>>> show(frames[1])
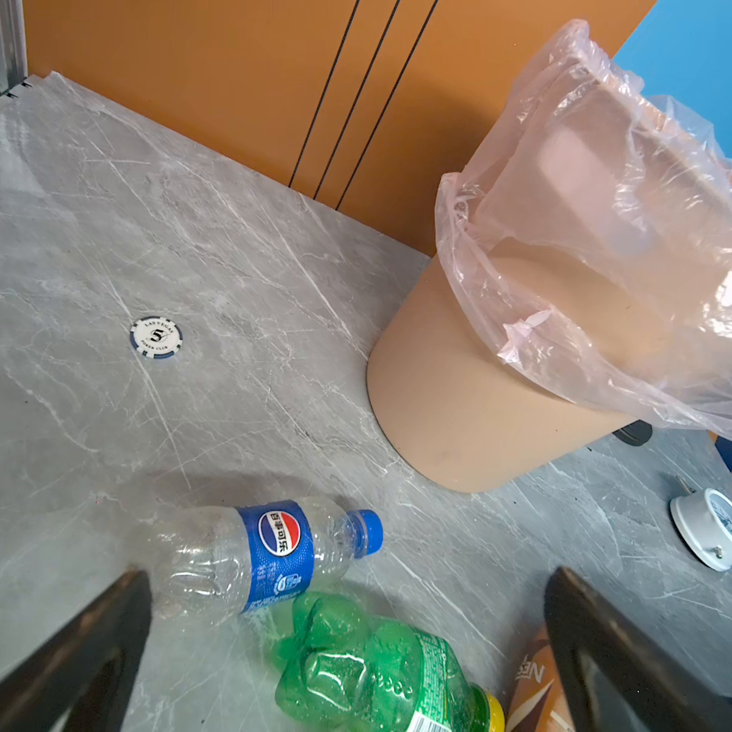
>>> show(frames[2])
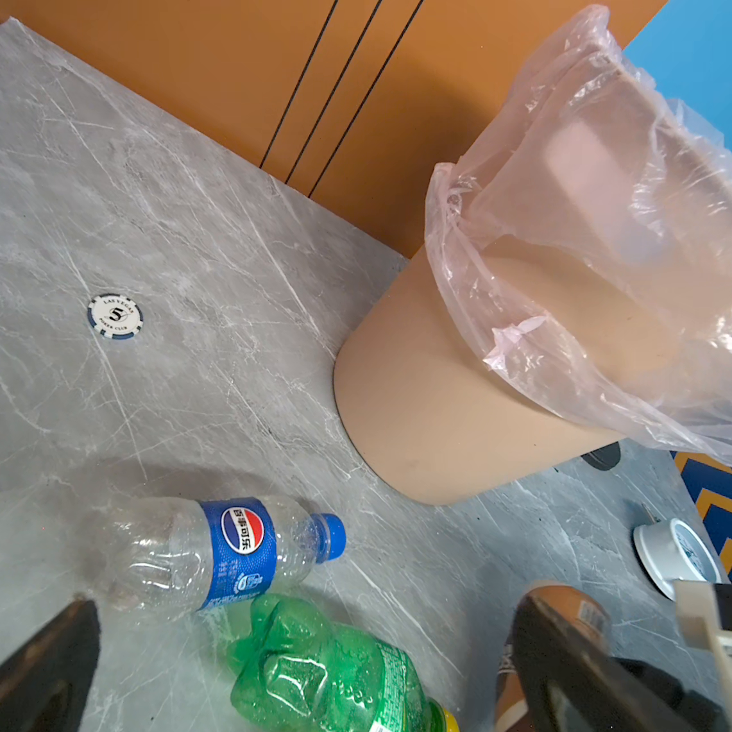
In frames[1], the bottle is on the left.
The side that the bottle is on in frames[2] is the left.
